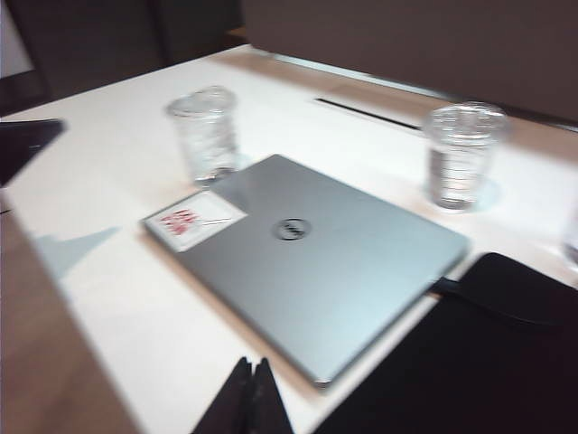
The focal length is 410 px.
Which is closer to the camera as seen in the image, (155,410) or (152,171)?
(155,410)

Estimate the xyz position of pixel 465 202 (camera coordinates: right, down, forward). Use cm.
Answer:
(20.7, -1.6, 49.7)

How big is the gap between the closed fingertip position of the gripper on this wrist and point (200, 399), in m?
0.271

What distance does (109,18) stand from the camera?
2.447m

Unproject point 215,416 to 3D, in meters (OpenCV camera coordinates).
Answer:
(-0.015, 0.038, 0.079)

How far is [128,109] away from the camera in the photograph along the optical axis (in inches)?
35.50

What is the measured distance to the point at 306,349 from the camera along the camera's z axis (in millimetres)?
345

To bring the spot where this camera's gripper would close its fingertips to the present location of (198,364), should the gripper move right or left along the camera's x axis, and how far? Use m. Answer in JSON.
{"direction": "left", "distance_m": 0.075}

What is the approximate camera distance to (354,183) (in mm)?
584

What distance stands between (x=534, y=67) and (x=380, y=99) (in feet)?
0.889

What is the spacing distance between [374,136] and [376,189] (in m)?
0.165

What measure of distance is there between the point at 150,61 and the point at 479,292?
9.160 ft

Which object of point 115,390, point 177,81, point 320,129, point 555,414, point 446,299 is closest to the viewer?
point 555,414

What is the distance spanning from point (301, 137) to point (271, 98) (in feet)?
0.712

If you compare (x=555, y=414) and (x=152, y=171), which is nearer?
(x=555, y=414)

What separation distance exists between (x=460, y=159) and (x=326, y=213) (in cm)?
16.1

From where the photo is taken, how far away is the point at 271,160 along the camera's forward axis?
0.613 meters

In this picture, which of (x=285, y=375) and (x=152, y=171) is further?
(x=152, y=171)

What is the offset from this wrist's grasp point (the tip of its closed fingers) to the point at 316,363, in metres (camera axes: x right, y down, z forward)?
(0.027, 0.083, 0.238)

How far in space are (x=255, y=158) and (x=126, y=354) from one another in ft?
1.238

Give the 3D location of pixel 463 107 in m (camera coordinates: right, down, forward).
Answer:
(0.201, -0.128, 0.489)

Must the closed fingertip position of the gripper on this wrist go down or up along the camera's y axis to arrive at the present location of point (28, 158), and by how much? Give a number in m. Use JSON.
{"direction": "up", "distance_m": 0.092}

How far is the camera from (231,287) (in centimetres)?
41.0

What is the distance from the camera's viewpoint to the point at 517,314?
37.1 centimetres

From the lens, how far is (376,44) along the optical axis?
851mm

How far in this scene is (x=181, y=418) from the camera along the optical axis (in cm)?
32.2

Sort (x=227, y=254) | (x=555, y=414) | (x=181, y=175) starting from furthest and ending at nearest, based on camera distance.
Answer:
(x=181, y=175) > (x=227, y=254) > (x=555, y=414)
